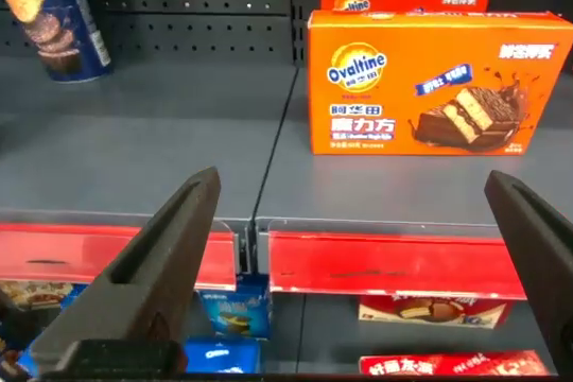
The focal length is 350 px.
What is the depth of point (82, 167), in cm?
27.4
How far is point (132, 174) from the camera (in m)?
0.27
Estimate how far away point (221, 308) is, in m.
0.54
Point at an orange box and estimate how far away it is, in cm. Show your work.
Location: (432, 83)
Opposite edges: (309, 82), (554, 84)
Apparent span = √((554 − 309)² + (84 − 82)²) = 245 px
Physical span ≈ 17.6 cm
Depth = focal length × physical span ÷ apparent span = 350 × 17.6 ÷ 245 = 25.1 cm
